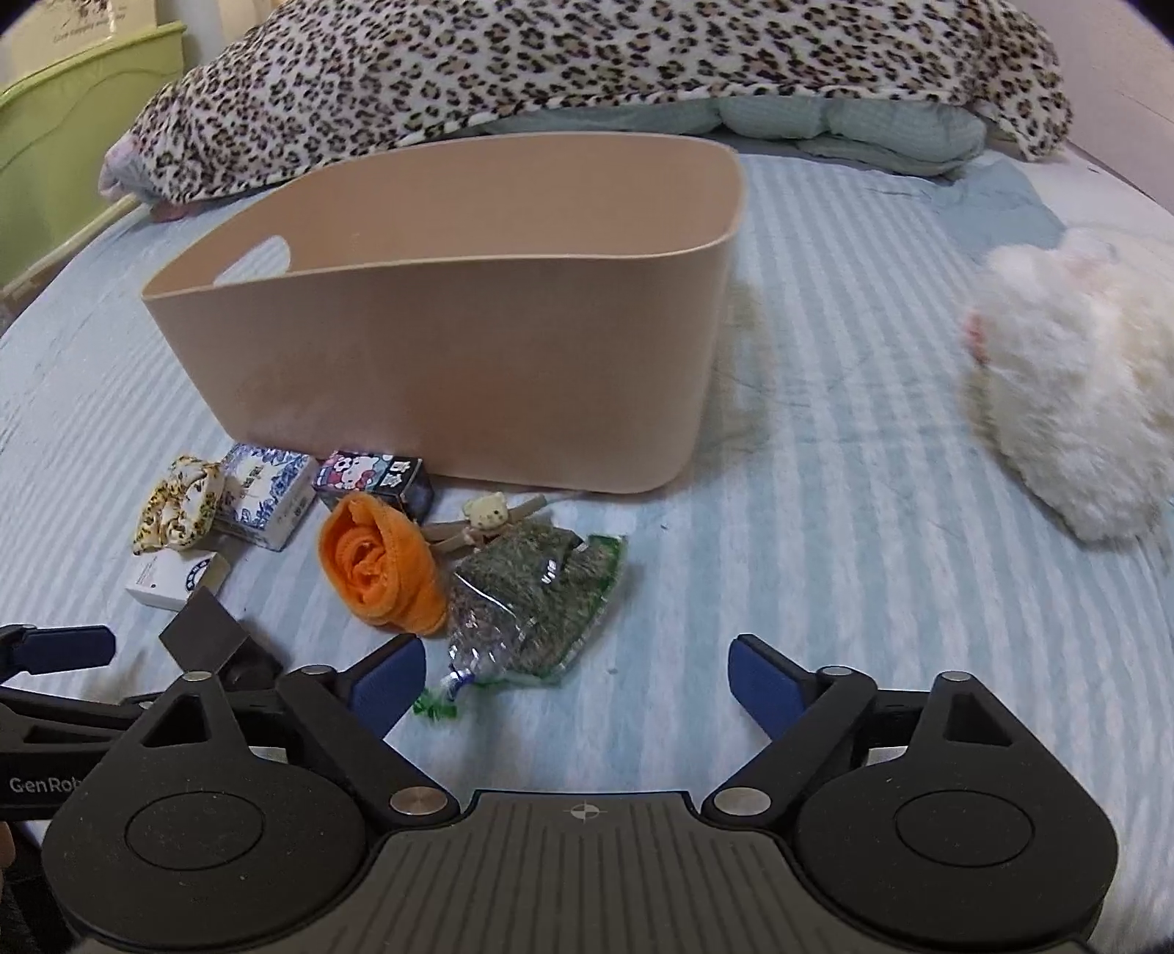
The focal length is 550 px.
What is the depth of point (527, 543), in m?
0.189
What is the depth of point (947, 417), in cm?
25.2
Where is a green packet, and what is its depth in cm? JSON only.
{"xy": [539, 591], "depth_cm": 18.3}
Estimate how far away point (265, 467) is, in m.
0.240
